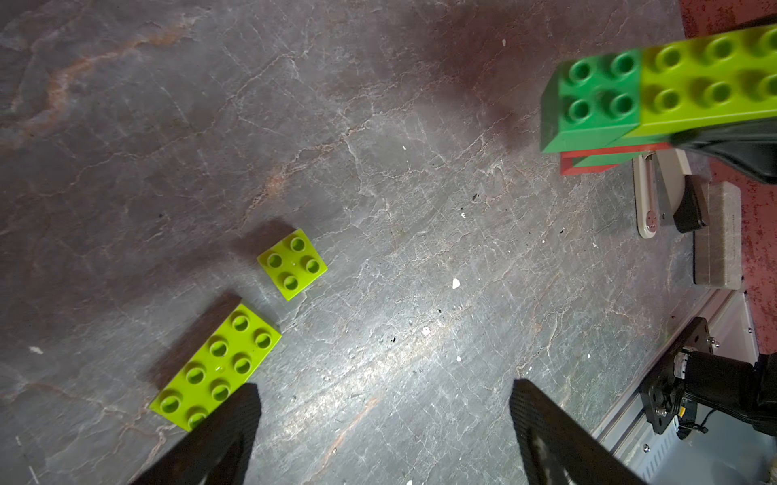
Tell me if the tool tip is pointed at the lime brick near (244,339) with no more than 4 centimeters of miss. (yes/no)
no
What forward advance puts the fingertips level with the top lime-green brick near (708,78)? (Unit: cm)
6.5
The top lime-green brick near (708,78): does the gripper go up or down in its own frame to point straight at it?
up
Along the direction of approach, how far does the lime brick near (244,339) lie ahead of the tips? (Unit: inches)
2.2
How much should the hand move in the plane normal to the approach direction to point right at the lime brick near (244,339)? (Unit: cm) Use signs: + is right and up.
(-8.3, -3.3)
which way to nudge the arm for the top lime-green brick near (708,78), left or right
right
